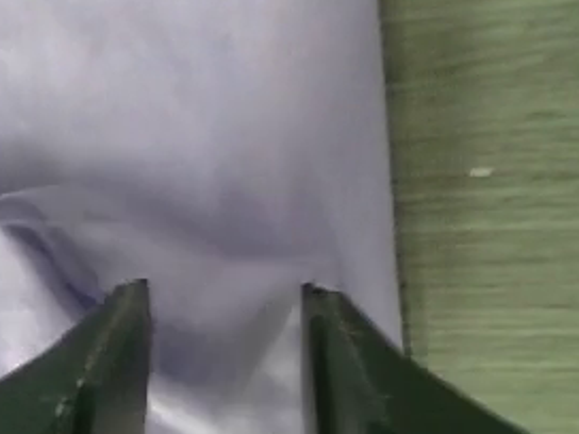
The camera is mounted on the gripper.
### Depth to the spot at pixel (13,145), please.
Depth: 191 millimetres.

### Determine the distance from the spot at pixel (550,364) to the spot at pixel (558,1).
roughly 73 millimetres

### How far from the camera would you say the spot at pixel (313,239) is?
Roughly 178 millimetres.

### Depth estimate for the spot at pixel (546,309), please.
The depth is 172 millimetres.

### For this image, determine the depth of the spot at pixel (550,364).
Somewhere near 174 millimetres.

